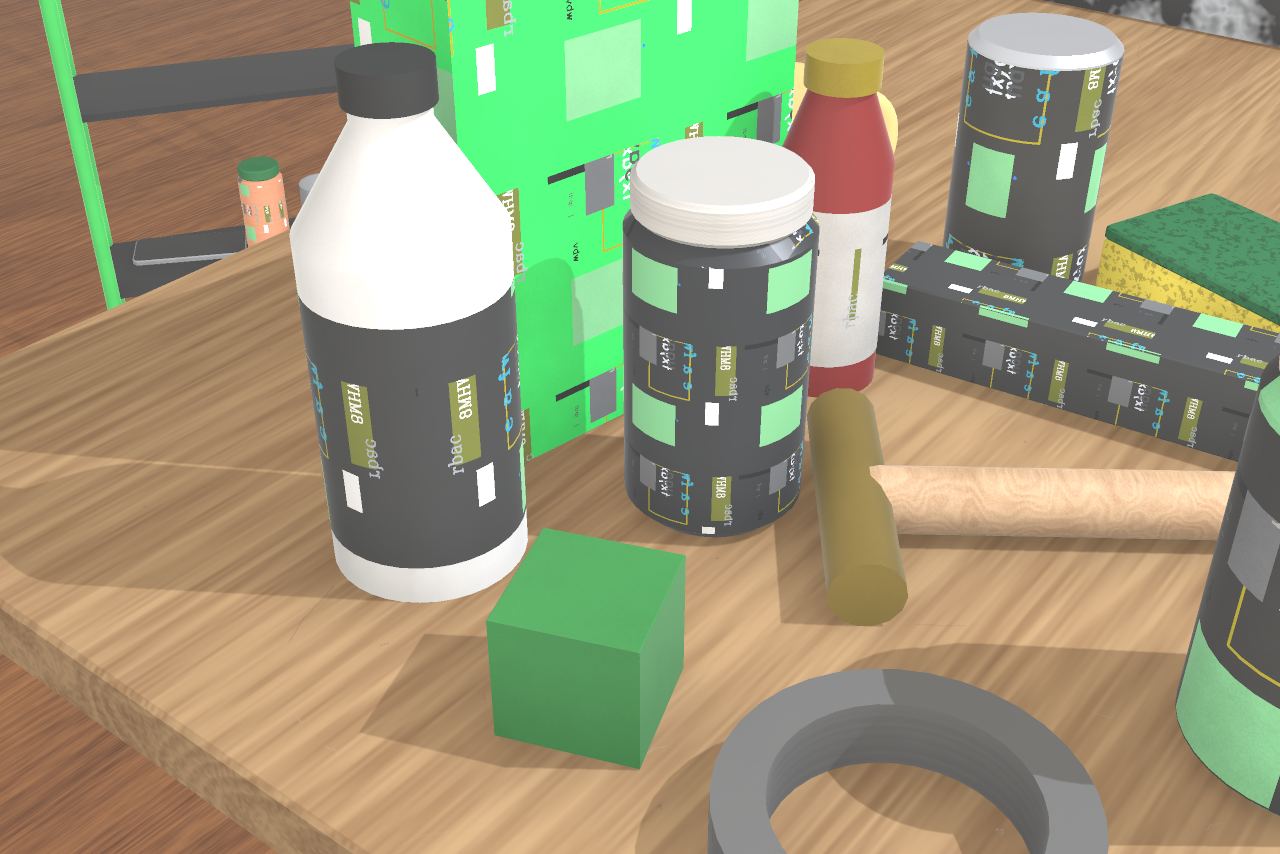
The spot at (1263, 683) is at a depth of 407 millimetres.
The block @ (587, 646) is at a depth of 423 millimetres.
The bottle @ (845, 205) is at a depth of 572 millimetres.
The hammer @ (972, 505) is at a depth of 523 millimetres.
The spot at (1033, 773) is at a depth of 410 millimetres.
The can @ (1032, 140) is at a depth of 631 millimetres.
